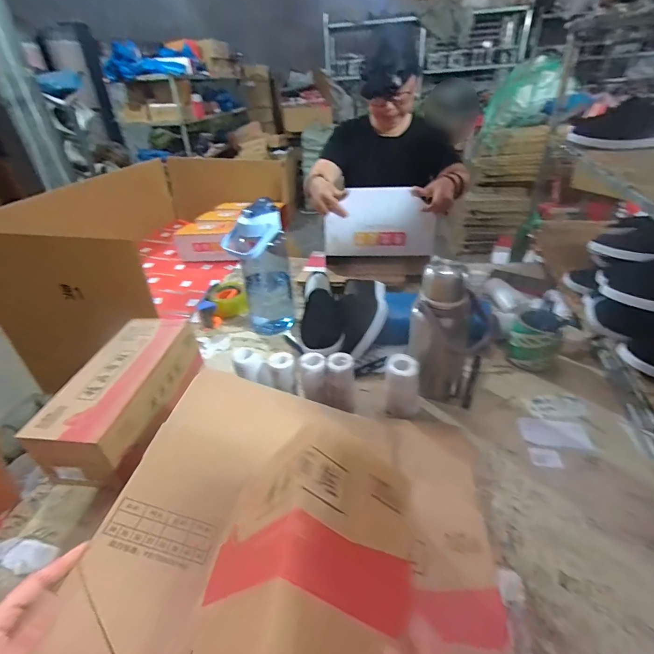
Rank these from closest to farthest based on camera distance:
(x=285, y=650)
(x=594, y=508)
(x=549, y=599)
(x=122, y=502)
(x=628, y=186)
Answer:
(x=285, y=650) < (x=122, y=502) < (x=549, y=599) < (x=594, y=508) < (x=628, y=186)

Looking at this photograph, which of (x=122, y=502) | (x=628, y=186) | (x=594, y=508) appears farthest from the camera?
(x=628, y=186)

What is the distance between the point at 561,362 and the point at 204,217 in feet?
4.639

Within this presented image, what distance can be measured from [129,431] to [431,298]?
0.506 metres

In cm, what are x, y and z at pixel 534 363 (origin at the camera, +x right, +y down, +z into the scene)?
(40.2, 6.9, 71.3)

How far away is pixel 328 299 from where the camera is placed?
2.661ft

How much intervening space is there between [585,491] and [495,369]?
25.9 cm

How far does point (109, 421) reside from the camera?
522 mm

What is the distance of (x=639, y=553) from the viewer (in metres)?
0.447

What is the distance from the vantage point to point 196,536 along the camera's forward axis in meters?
0.373

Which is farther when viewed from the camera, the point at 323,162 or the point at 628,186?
the point at 323,162

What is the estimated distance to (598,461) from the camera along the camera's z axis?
0.551 m

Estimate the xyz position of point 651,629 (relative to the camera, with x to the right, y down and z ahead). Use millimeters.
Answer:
(346, 323, 398)

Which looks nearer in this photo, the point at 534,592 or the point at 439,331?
the point at 534,592

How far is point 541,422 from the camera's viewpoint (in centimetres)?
61.9

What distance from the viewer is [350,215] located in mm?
1010

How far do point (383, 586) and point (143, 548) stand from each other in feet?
0.769

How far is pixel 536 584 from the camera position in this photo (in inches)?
17.26

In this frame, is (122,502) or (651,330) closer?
(122,502)

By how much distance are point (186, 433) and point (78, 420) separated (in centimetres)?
21.3

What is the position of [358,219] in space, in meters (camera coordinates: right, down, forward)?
(0.087, -0.303, 1.018)

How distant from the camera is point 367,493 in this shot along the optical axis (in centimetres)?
29.4

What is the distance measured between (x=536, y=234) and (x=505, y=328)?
0.741 meters
